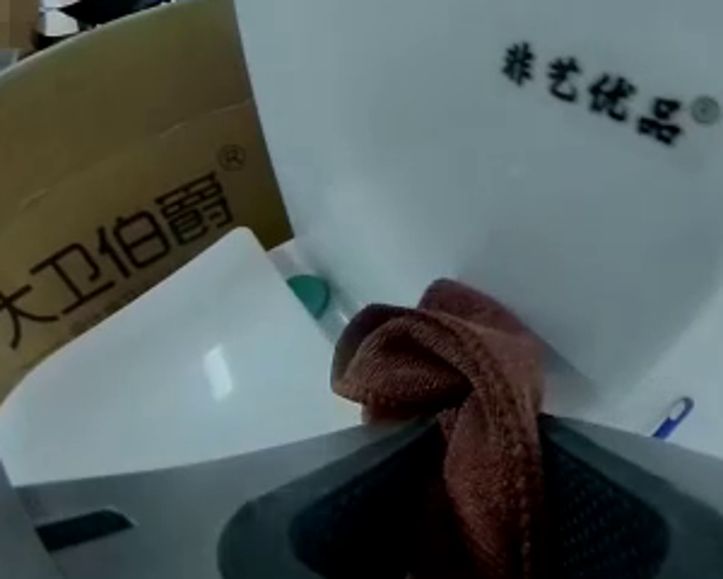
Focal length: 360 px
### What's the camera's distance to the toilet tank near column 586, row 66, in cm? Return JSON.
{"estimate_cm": 5.2}

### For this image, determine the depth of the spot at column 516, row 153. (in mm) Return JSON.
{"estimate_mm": 81}

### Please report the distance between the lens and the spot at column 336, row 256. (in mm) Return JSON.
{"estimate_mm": 290}

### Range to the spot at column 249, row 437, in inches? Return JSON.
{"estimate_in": 10.5}

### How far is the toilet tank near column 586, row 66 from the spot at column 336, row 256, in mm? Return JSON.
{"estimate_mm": 246}

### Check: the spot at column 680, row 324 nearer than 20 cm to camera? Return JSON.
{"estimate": true}

